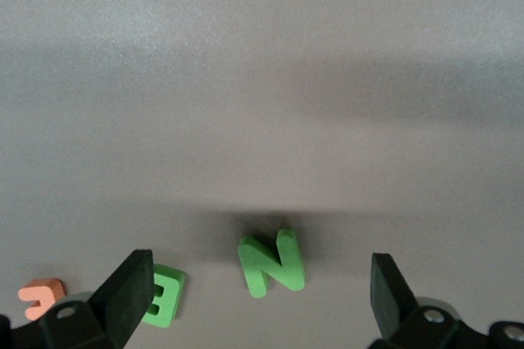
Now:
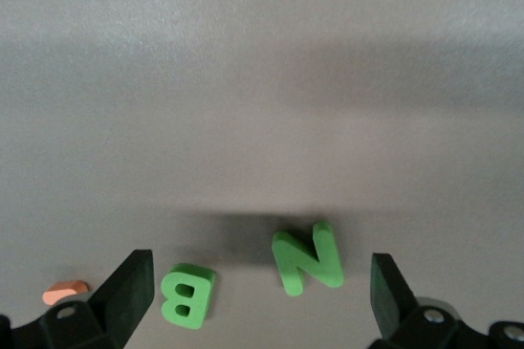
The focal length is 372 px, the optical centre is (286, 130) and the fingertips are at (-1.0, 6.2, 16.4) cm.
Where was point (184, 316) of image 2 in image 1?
[153, 314]
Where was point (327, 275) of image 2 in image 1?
[289, 279]
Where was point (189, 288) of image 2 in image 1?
[159, 288]
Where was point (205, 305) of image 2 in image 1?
[173, 304]
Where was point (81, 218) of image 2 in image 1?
[60, 217]
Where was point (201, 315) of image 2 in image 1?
[169, 313]
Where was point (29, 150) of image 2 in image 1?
[11, 152]
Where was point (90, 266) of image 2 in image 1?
[66, 264]
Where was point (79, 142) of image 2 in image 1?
[62, 146]
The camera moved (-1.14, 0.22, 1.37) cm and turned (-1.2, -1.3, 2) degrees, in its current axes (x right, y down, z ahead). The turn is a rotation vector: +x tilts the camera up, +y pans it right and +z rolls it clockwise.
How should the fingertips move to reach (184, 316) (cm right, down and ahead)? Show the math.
Match in image 1: (153, 314)
Lens distortion: small
With the camera's turn undone = (153, 314) rotated by (1.2, 1.3, -2) degrees = (170, 307)
Parallax in x = 170 - 184 = -14 px
Pixels from centre = 170 - 286 = -116 px
Depth = (focal length * move right - pixels from centre * move ahead) / parallax = (372 * (-1.14) - (-116) * 1.37) / (-14) = (-424.08 - (-158.92)) / (-14) = -265.16 / (-14) = 18.9 cm
Right of the camera = (x - centre x) * depth / focal length = (184 - 286) * 18.9 / 372 = -5.2 cm
Down from the camera = (y - centre y) * depth / focal length = (316 - 130) * 18.9 / 372 = 9.4 cm
Offset = (right, down, depth) - fingertips = (-5.2, 9.4, 18.9) - (-1.0, 6.2, 16.4) = (-4.2, 3.2, 2.5) cm
Would closing now pinch that exact spot? no
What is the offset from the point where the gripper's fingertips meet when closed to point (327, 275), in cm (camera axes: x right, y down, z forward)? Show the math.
Match in image 1: (289, 279)
Lens distortion: small
With the camera's turn undone = (289, 279) rotated by (1.2, 1.3, -2) degrees = (302, 270)
Parallax in x = 302 - 327 = -25 px
Pixels from centre = 302 - 286 = 16 px
Depth = (focal length * move right - pixels from centre * move ahead) / parallax = (372 * (-1.14) - 16 * 1.37) / (-25) = (-424.08 - 21.92) / (-25) = -446 / (-25) = 17.8 cm
Right of the camera = (x - centre x) * depth / focal length = (327 - 286) * 17.8 / 372 = 2.0 cm
Down from the camera = (y - centre y) * depth / focal length = (275 - 130) * 17.8 / 372 = 6.9 cm
Offset = (right, down, depth) - fingertips = (2.0, 6.9, 17.8) - (-1.0, 6.2, 16.4) = (3.0, 0.7, 1.4) cm
Would closing now pinch that exact spot? maybe
